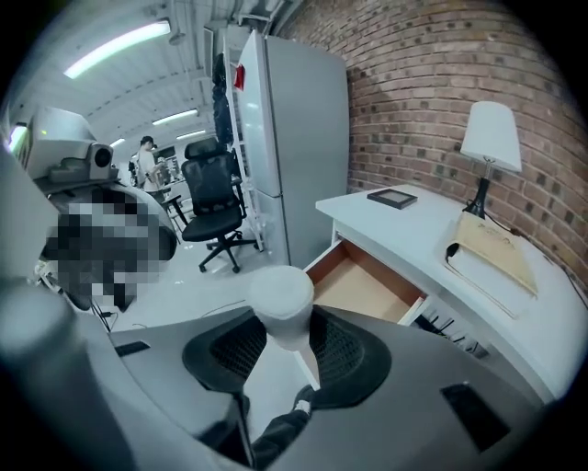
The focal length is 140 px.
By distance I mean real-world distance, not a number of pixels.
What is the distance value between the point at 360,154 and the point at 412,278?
2.749 ft

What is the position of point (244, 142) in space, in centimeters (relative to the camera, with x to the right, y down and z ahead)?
(-33.9, -68.1, 86.6)

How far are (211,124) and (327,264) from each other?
19.462ft

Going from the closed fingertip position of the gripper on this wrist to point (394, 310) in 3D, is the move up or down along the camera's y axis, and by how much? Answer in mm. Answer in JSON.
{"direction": "down", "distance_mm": 158}

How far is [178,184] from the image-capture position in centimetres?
161.6

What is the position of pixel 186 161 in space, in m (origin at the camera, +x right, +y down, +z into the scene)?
(-1.006, -0.717, 1.052)

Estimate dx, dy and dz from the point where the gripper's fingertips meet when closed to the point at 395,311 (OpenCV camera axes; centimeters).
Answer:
(30.0, 16.0, 20.4)

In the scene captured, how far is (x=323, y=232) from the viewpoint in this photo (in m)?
0.987

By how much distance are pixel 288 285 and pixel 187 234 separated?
117.3 centimetres

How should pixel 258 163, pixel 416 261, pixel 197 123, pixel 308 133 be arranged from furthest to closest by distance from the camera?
pixel 197 123 → pixel 258 163 → pixel 308 133 → pixel 416 261

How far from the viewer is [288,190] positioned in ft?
2.334

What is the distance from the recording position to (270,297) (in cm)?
7.7

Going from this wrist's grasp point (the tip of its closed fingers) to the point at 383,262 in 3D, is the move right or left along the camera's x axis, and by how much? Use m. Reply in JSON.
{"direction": "right", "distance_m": 0.231}

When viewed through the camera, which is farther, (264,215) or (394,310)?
(264,215)

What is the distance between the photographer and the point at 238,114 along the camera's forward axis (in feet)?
2.576

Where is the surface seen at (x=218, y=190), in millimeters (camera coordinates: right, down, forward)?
(-725, -446, 1242)

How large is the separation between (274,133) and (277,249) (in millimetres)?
743

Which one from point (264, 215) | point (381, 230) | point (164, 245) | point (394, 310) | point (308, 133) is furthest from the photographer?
point (264, 215)

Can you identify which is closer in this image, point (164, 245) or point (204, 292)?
point (164, 245)

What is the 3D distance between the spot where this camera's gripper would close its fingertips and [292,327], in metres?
0.029

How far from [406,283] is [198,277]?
1.483m

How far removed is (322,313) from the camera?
0.286 ft

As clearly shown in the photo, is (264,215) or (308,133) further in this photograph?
(264,215)

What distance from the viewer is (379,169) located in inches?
27.31

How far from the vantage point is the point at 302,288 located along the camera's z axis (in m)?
0.081

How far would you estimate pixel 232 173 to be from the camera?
117.2 cm

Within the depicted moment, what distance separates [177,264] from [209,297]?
0.724m
